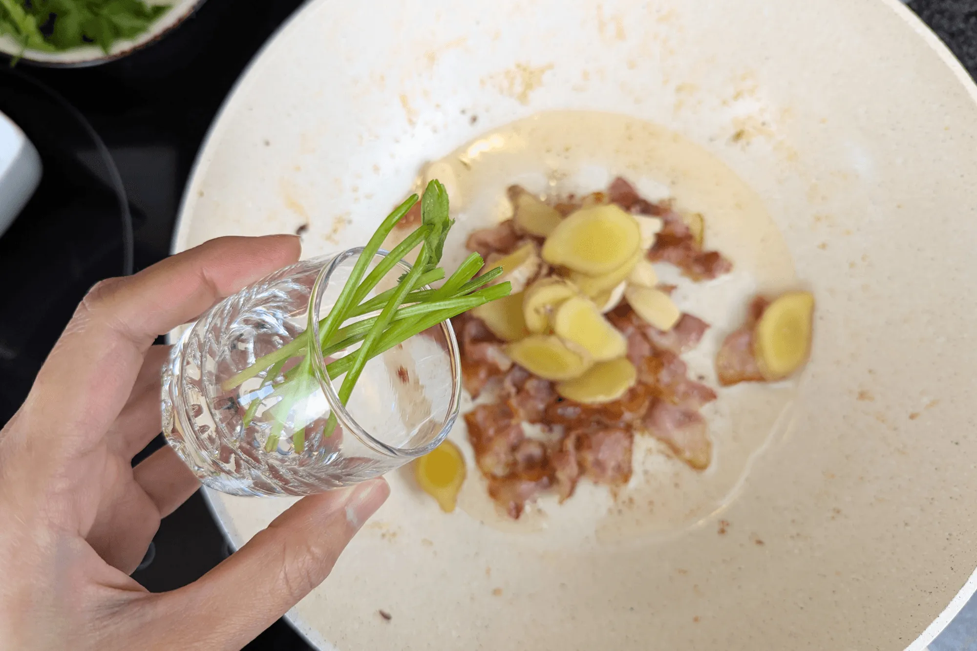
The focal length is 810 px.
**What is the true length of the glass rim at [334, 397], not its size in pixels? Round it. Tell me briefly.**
Best guess, 0.05m.

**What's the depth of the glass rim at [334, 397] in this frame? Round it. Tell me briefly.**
0.18m, roughly.

